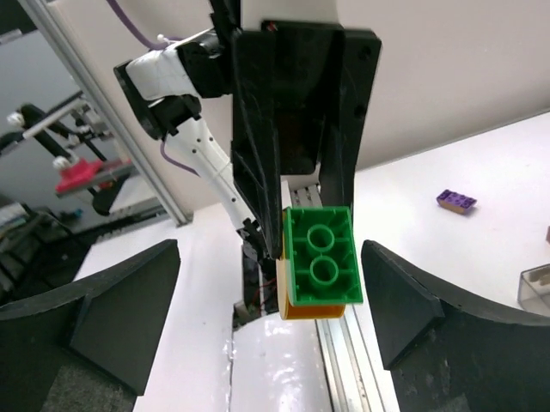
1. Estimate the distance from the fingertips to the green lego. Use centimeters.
2.9 centimeters
